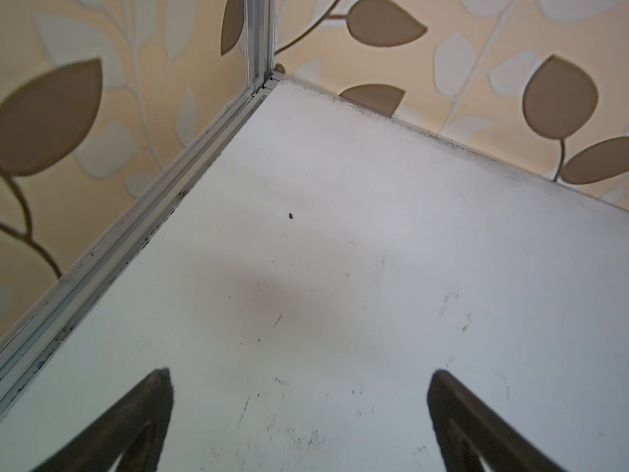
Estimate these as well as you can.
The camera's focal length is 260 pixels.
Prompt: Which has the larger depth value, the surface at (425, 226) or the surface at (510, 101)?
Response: surface at (510, 101)

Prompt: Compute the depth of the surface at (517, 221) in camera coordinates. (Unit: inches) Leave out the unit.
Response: 14.3

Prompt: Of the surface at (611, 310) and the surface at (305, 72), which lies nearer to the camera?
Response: surface at (611, 310)

